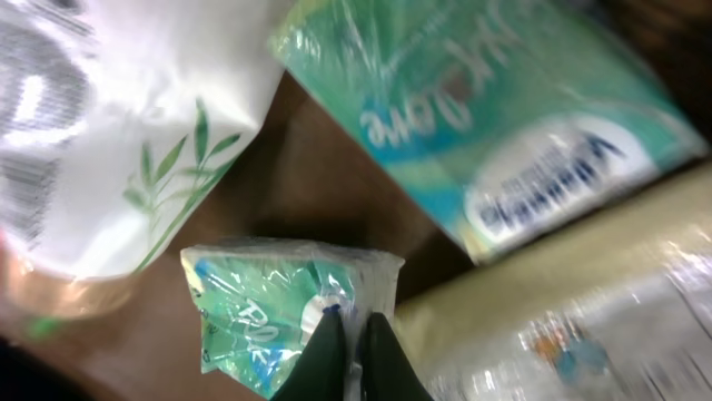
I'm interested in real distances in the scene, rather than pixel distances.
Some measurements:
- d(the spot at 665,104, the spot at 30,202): 6.0 inches.
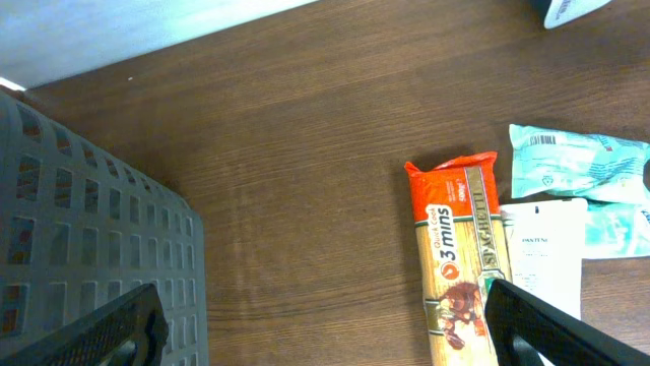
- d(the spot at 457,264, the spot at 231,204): 10.7 inches.
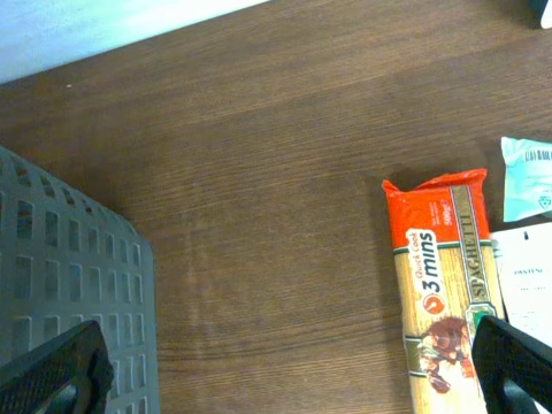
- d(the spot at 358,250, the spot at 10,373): 12.9 inches.
